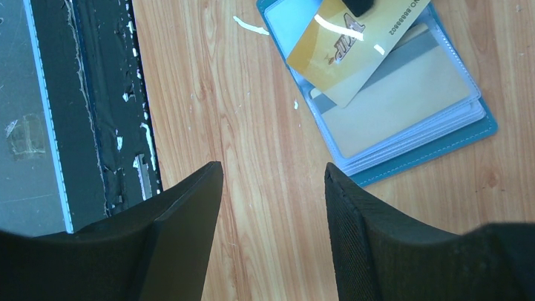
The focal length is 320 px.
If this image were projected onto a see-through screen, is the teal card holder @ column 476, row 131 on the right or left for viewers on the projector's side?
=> right
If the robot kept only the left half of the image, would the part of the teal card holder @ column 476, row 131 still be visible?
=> no
